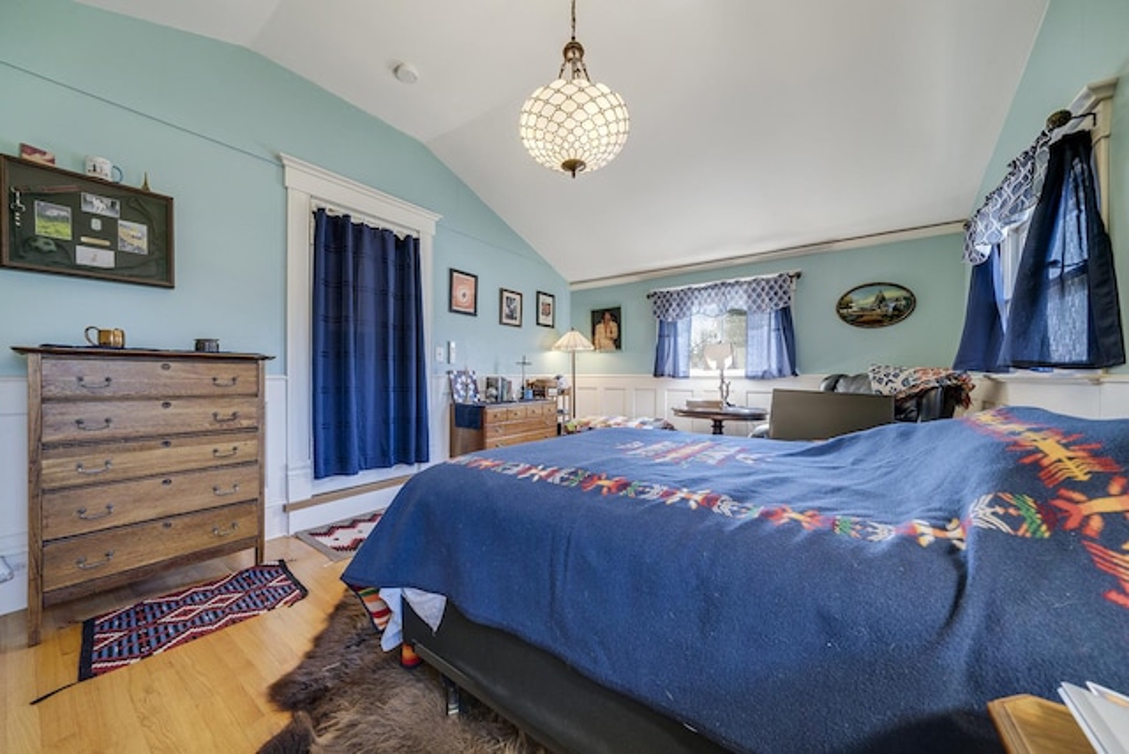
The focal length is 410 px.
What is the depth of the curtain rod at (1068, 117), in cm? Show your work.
Opposite edges: (1046, 122), (1096, 114)
Real span ~ 17.9 cm
Span in the image = sqrt((1096 - 1046)**2 + (122 - 114)**2) = 51 px
Distance from the camera = focal length * real span / span in the image = 410 * 17.9 / 51 = 143.9 cm
